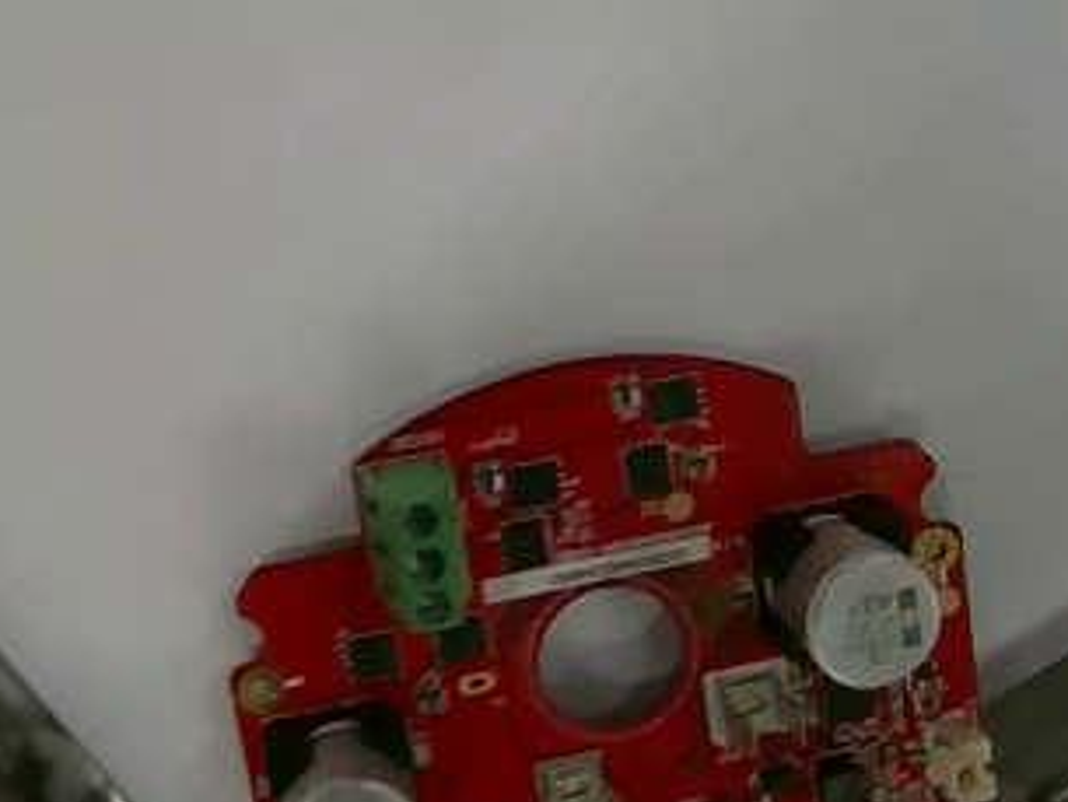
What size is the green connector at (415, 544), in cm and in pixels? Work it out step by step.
Real size ≈ 2.0 cm
Opposite edges: (402, 459), (430, 631)
Size in the image = √((430 − 402)² + (631 − 459)²) = 174 px
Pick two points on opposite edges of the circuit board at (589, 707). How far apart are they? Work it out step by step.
Real size ≈ 9.0 cm
Opposite edges: (249, 776), (966, 632)
Size in the image = √((966 − 249)² + (776 − 632)²) = 731 px
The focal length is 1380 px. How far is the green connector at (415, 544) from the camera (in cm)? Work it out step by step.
Distance from the camera = focal length × real size ÷ size in the image = 1380 × 2.0 ÷ 174 = 15.9 cm
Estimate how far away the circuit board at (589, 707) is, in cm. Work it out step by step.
Distance from the camera = focal length × real size ÷ size in the image = 1380 × 9.0 ÷ 731 = 17.0 cm
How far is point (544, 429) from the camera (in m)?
0.162
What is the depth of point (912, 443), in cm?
16.8
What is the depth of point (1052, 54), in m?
0.159
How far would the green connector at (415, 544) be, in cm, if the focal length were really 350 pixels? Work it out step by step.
Distance from the camera = focal length × real size ÷ size in the image = 350 × 2.0 ÷ 174 = 4.0 cm
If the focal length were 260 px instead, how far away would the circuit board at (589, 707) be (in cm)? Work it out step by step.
Distance from the camera = focal length × real size ÷ size in the image = 260 × 9.0 ÷ 731 = 3.2 cm
